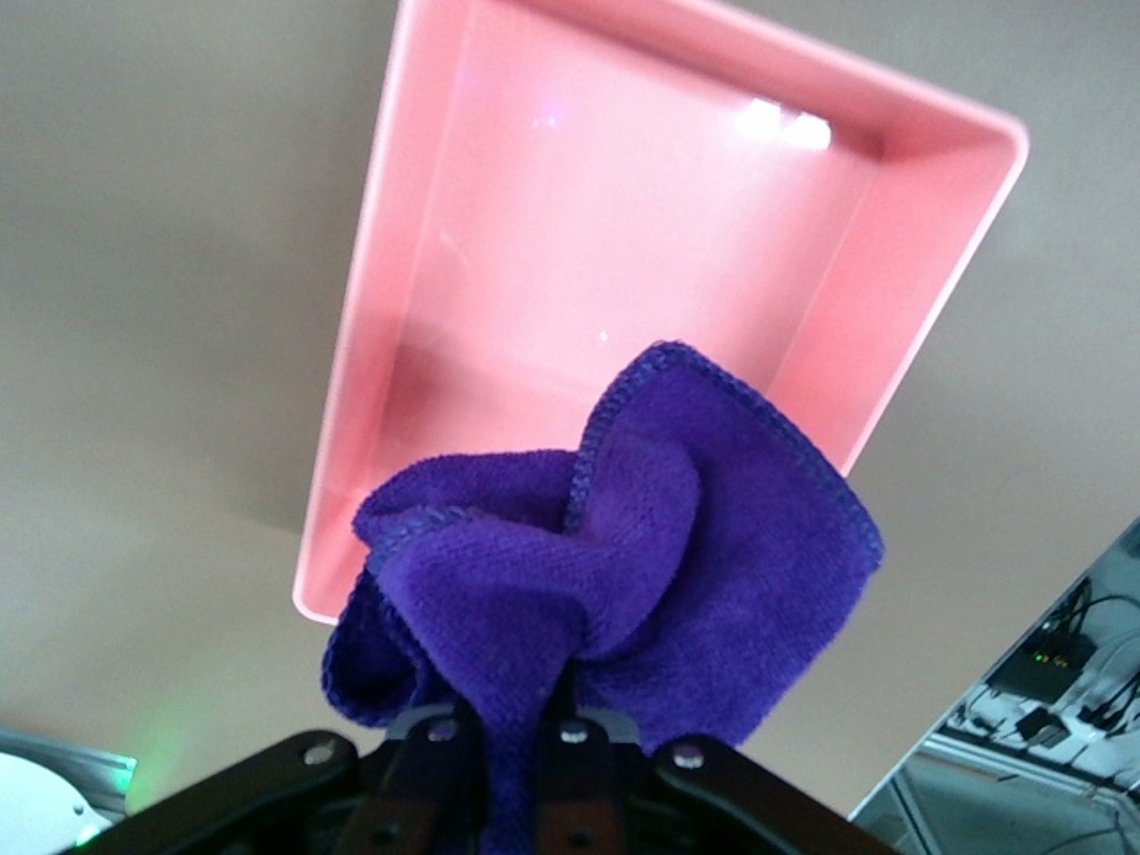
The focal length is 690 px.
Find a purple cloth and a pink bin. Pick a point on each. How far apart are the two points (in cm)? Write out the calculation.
Purple cloth: pixel (606, 533), depth ~ 15.5 cm
Pink bin: pixel (588, 195), depth ~ 36.3 cm
Difference across the image ~ 14.7 cm
Depth difference = 36.3 - 15.5 = 20.8 cm
Total distance = sqrt(difference across the image**2 + depth difference**2) = sqrt(14.7**2 + 20.8**2) = 25.5 cm
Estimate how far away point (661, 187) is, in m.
0.362
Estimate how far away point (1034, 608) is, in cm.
50.0
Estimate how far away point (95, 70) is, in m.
0.332
